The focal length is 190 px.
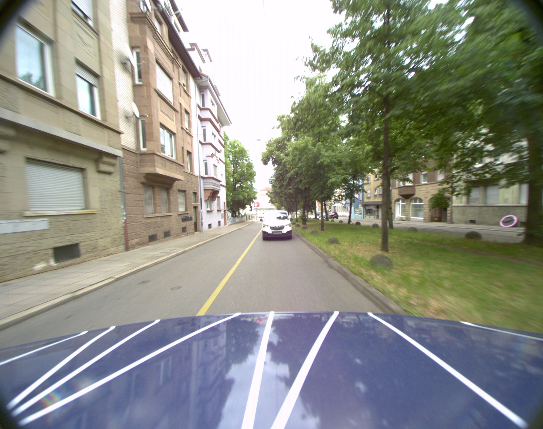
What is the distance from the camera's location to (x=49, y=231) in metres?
5.68

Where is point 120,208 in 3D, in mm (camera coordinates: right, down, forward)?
(-6665, -362, 8349)

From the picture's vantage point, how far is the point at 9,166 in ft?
16.0

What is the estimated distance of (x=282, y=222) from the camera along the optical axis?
12376 mm

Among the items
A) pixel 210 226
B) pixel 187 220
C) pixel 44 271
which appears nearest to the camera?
pixel 44 271

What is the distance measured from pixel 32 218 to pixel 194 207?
36.0 feet

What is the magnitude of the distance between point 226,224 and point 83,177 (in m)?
20.4

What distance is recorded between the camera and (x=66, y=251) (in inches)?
251

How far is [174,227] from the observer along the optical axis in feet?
42.4

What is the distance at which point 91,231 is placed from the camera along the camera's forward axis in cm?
701

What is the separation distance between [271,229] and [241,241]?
2136mm

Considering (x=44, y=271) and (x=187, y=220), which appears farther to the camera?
(x=187, y=220)

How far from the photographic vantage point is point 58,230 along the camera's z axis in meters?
5.95

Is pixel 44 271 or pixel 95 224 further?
pixel 95 224

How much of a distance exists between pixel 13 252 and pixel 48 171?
8.38ft

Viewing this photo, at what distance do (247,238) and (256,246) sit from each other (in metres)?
3.54

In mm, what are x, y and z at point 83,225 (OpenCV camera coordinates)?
(-6668, 301, 6706)

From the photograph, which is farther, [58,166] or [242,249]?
[242,249]

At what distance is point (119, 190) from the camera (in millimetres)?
8388

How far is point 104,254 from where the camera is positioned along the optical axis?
7510 millimetres

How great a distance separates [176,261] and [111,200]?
3.76 meters

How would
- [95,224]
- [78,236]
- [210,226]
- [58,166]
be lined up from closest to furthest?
[58,166], [78,236], [95,224], [210,226]

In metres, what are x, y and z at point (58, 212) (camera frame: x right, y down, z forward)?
(-6.89, -0.13, 6.15)
